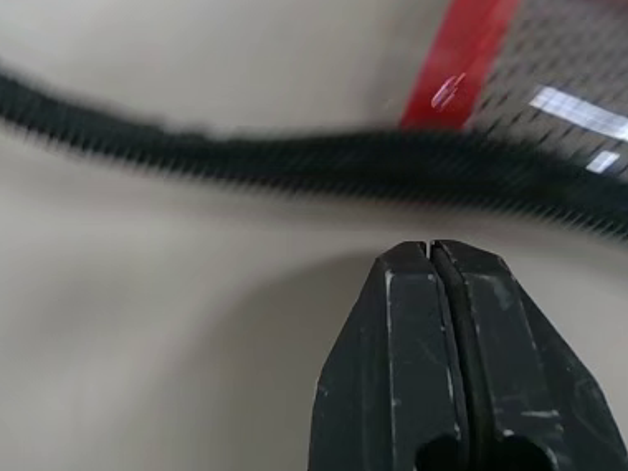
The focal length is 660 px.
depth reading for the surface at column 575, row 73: 4.0 inches
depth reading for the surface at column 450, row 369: 2.6 inches
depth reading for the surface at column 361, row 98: 4.4 inches
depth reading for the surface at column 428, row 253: 3.4 inches
